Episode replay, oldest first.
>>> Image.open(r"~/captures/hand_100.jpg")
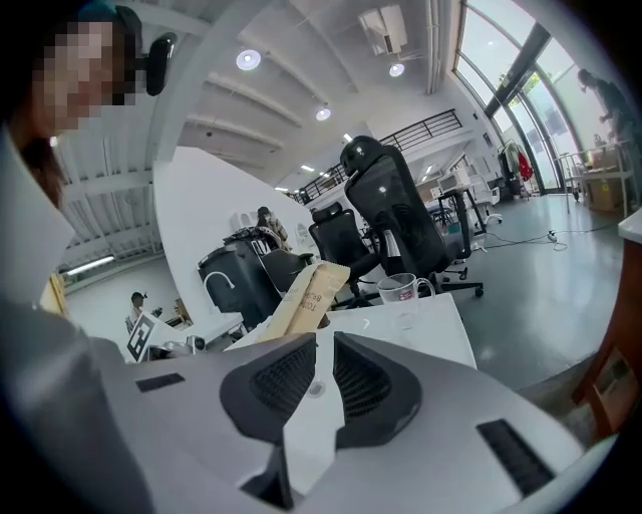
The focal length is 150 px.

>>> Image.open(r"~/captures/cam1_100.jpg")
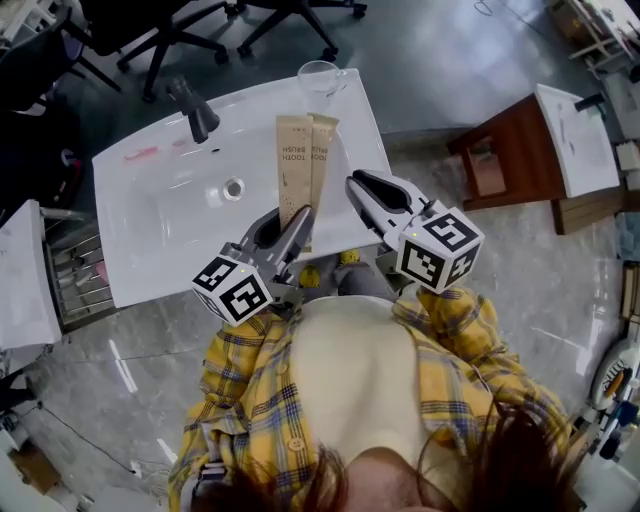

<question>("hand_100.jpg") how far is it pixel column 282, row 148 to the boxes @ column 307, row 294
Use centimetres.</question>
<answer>728.8</answer>
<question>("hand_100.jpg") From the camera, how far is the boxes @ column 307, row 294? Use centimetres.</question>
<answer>16.2</answer>
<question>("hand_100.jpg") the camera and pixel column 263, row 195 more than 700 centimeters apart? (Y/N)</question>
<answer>N</answer>
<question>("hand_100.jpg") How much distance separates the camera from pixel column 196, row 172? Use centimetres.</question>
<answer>197.8</answer>
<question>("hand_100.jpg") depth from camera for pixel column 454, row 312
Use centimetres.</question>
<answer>23.7</answer>
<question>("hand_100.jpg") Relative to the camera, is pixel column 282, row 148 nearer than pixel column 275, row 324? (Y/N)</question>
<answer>N</answer>
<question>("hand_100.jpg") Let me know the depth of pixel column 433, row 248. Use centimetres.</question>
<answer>62.6</answer>
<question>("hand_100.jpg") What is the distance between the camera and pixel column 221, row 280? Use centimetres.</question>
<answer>125.2</answer>
